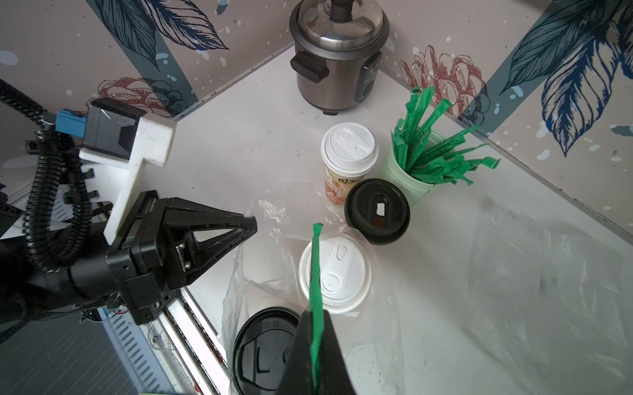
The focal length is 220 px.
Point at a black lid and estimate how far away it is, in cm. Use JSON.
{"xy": [383, 228], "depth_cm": 28.4}
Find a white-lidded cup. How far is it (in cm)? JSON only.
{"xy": [348, 144], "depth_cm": 33.1}
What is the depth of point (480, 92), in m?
0.55
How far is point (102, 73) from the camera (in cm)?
46.3
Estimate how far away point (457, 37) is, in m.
0.51
